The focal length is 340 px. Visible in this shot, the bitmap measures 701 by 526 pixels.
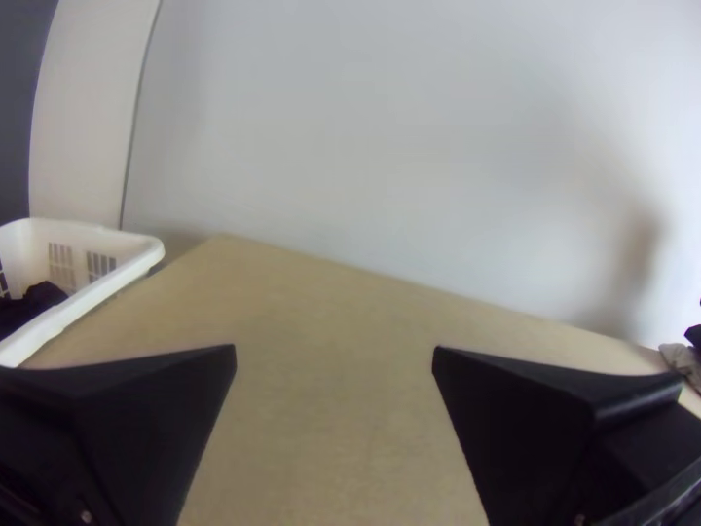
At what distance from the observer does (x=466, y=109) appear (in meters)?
0.578

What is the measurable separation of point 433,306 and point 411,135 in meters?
0.328

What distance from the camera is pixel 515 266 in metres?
0.670

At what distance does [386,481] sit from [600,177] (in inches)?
29.10

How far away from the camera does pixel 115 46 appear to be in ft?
1.916

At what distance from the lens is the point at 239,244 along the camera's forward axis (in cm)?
54.3

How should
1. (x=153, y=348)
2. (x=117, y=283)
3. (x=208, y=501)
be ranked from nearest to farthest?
(x=208, y=501), (x=153, y=348), (x=117, y=283)

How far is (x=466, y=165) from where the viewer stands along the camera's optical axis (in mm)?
614

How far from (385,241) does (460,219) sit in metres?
0.160

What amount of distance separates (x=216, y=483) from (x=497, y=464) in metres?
0.181

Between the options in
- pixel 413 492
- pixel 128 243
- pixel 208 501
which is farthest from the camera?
pixel 128 243

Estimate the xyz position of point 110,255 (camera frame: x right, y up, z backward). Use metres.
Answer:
(-0.372, 0.013, -0.425)

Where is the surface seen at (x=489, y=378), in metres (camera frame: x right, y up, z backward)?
(0.035, -0.028, -0.075)

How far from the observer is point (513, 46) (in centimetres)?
51.8

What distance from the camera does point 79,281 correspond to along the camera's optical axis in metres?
0.448

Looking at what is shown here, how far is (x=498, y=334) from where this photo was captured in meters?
0.460

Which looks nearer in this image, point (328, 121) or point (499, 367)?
point (499, 367)

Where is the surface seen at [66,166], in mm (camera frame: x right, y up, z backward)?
(-854, 303, -715)

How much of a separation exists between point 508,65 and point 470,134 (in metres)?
0.178

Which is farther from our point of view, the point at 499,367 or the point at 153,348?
the point at 153,348

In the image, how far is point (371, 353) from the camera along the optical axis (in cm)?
35.1

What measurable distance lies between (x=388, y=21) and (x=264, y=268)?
52.7 centimetres

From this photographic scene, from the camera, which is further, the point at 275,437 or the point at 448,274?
the point at 448,274
